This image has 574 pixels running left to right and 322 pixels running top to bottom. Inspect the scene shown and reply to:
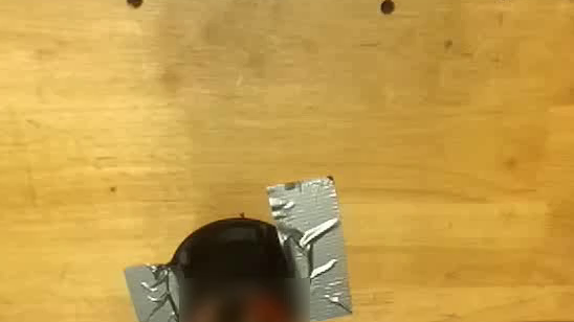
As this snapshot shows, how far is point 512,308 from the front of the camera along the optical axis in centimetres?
61.8

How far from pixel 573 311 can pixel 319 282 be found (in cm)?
21.6

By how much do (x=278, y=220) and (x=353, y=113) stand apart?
99 mm

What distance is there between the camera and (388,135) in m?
0.541

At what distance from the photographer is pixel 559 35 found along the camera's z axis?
0.516 metres

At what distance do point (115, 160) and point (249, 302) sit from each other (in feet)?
0.460

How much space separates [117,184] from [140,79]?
0.266 ft

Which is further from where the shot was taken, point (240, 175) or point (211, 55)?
point (240, 175)

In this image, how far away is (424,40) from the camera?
51.2 centimetres

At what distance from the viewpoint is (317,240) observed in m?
0.576

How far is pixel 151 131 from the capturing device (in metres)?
0.530

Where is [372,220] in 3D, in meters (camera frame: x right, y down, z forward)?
(0.064, 0.045, 0.572)

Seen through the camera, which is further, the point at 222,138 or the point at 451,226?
the point at 451,226

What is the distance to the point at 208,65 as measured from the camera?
511mm

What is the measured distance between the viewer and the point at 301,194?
0.558m

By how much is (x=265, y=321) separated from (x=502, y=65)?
234mm

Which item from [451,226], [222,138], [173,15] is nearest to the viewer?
[173,15]

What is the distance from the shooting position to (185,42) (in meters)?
0.504

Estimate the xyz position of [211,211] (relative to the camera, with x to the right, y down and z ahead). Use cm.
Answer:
(-5.5, 3.7, 56.1)

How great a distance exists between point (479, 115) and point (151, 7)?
23.3 cm

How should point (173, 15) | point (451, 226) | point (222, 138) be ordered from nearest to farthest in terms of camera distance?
1. point (173, 15)
2. point (222, 138)
3. point (451, 226)

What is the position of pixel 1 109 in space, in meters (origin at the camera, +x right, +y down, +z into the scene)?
(-0.188, -0.034, 0.517)

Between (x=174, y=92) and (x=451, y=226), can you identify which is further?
(x=451, y=226)
